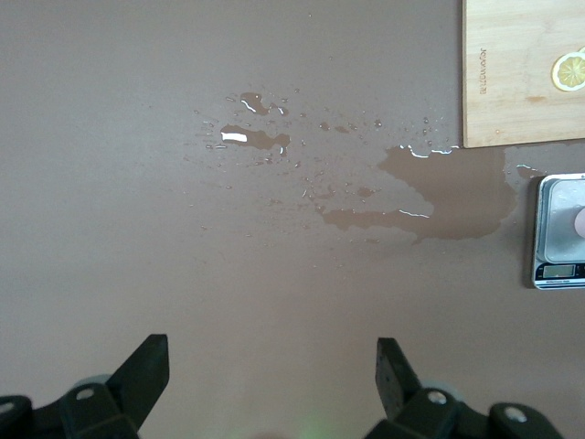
Operator: Checking: how far is the puddle at (x=466, y=197) from my camera right now (centimeters)? Number only.
Robot: 61.7
Operator: How far is the surface at (x=329, y=19) from where the picture was taken (centimeters)? Number only.
Robot: 56.4
Operator: depth check: the surface at (x=118, y=393) vs the surface at (x=206, y=353), which is farther
Robot: surface at (x=206, y=353)
Operator: For the surface at (x=560, y=91) and the surface at (x=177, y=355), which is farther from the camera?
Robot: surface at (x=177, y=355)
Operator: Where along the depth axis is the surface at (x=40, y=161), counting from the camera (centimeters)? Number only.
Robot: 60.5
